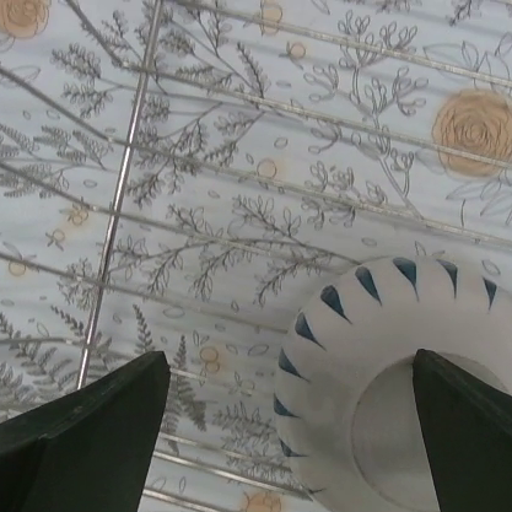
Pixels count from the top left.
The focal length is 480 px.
<question>Should the jaws be shifted right to match up with the blue-patterned bowl at pixel x=349, y=432?</question>
<answer>yes</answer>
<question>Tell me the sideways offset of the orange flower at pixel x=21, y=19 relative to the end effector. Reply in plain English.</question>
<answer>0.128 m to the left to line up with the orange flower at pixel x=21, y=19.</answer>
<question>How far does the arm still need to advance before the fingertips are even with the orange flower at pixel x=21, y=19? Reply in plain English.</question>
<answer>Approx. 0.165 m.</answer>
